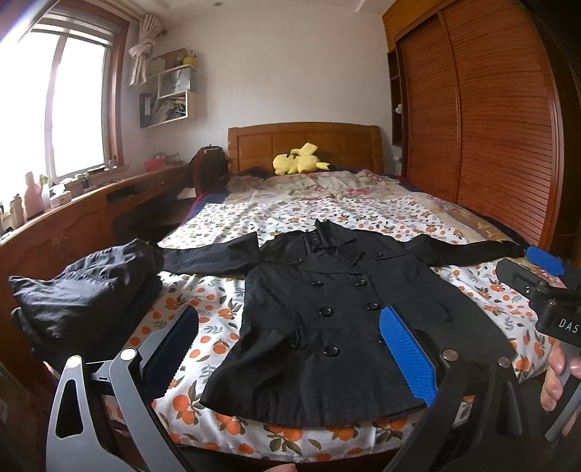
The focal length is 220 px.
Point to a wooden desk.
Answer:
(73, 217)

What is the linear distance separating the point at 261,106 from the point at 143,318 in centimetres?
212.2

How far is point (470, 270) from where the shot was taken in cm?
50.0

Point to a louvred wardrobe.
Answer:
[490, 127]

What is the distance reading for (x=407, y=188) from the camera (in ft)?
4.81

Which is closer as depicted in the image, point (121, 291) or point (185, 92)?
point (121, 291)

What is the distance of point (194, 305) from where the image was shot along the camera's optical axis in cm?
45.4

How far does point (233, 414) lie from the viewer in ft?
0.69

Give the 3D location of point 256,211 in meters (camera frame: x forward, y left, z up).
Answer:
(1.033, 0.152, 0.153)

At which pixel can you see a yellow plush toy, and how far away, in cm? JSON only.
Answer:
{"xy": [298, 163], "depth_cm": 182.1}

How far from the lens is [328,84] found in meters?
1.78

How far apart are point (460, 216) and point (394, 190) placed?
722mm

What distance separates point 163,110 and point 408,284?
94.02 inches

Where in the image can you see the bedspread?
(326, 214)

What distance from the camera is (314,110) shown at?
1.90 m

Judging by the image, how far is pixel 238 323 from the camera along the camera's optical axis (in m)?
0.41

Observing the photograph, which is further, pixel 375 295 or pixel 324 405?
pixel 375 295

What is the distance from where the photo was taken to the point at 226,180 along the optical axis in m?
1.73

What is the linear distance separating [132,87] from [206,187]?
1.49m

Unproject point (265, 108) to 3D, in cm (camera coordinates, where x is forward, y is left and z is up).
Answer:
(188.2, 22.8, 133.2)

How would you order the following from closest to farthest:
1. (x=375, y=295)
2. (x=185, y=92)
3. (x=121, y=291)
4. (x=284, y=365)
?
(x=284, y=365) → (x=121, y=291) → (x=375, y=295) → (x=185, y=92)

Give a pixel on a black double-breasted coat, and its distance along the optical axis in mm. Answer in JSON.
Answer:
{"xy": [326, 301], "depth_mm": 442}
